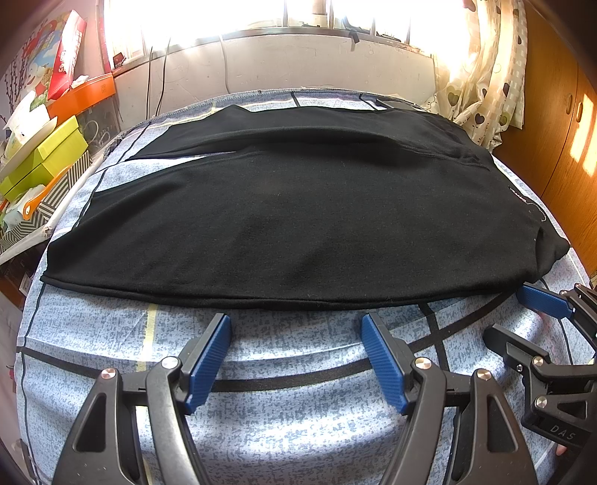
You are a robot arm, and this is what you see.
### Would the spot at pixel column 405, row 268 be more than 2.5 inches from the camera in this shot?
Yes.

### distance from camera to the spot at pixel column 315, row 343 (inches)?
Around 4.3 inches.

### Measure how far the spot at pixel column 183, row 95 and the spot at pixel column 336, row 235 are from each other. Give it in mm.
Around 684 millimetres.

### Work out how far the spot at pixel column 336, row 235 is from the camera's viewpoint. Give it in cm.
Around 15.3 centimetres.

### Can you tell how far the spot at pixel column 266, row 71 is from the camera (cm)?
Around 50.3 centimetres.

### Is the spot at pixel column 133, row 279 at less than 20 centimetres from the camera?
Yes.

